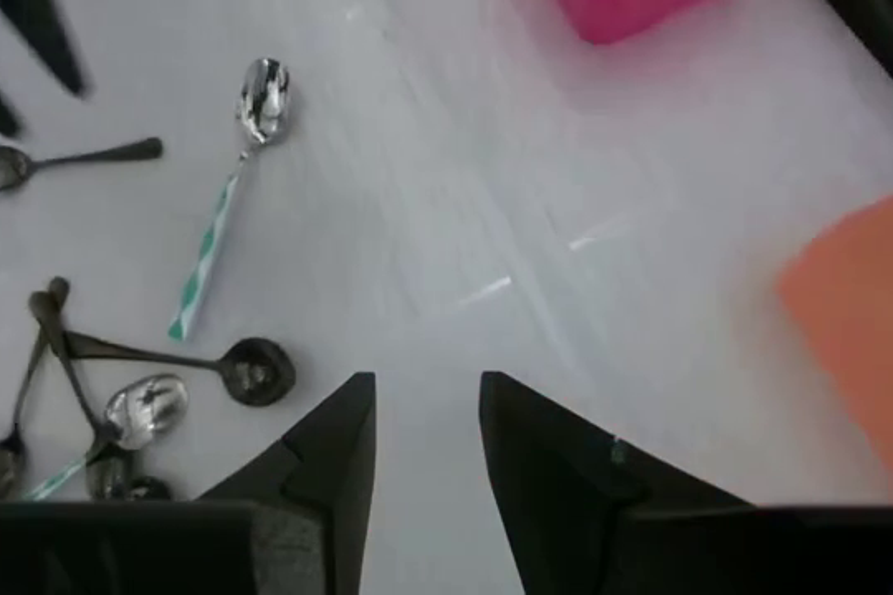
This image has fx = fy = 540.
Prompt: What distance along the pointing axis separates the jaws from the teal-and-white striped handle seen at (197, 281), in m?
Response: 0.252 m

Prompt: How far does the hand have to reach forward to get level with the teal-and-white striped spoon seen at (263, 106), in m?
Response: 0.302 m

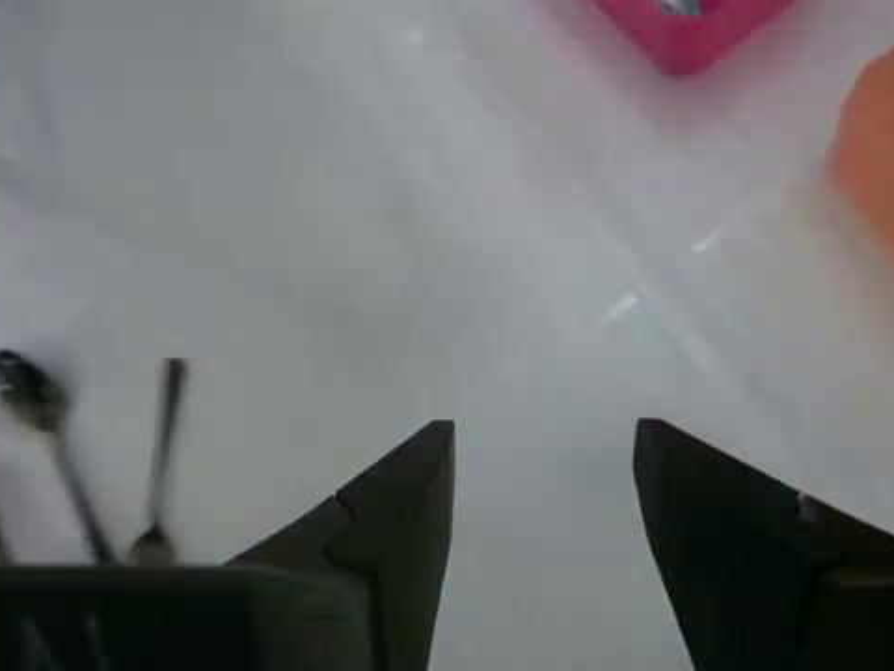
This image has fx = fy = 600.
Prompt: What distance along the pointing axis separates the jaws from the dark spoon seen at (153, 539), in m?
Response: 0.237 m

Prompt: How far does the hand have to reach forward to get level with the pink bin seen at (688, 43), in m?
Response: 0.269 m

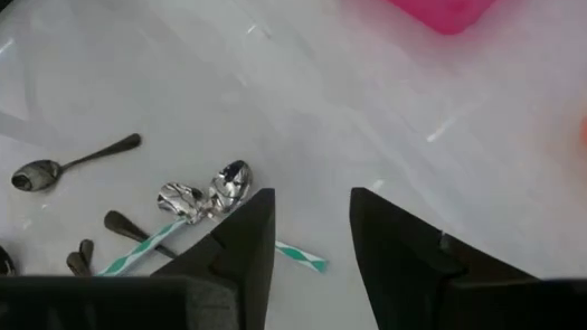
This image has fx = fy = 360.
Prompt: What distance along the pointing axis separates the jaws from the dark spoon seen at (116, 222), in m?
Response: 0.233 m

Prompt: How far does the hand have to reach forward to get level with the teal-and-white striped handle seen at (122, 264), in m?
Response: 0.195 m

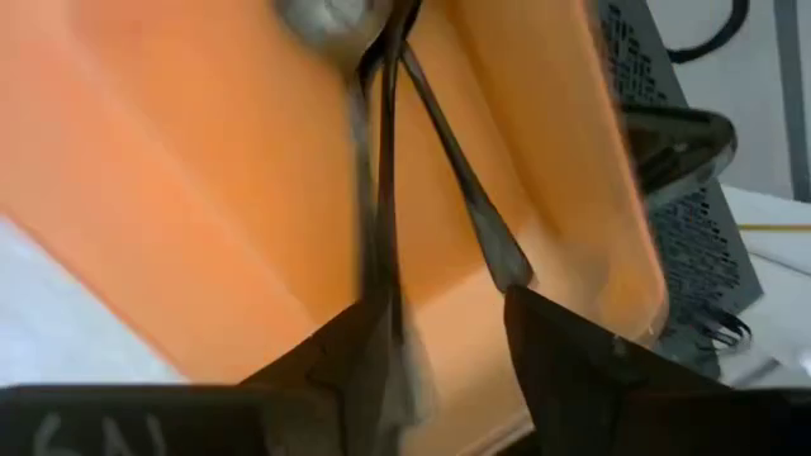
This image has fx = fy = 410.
Prompt: What distance along the pointing axis separates the jaws from the orange bin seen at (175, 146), in m?
Response: 0.044 m

Prompt: How far does the hand have to reach forward to get level with the handle seen at (504, 259), in m?
Response: 0.066 m

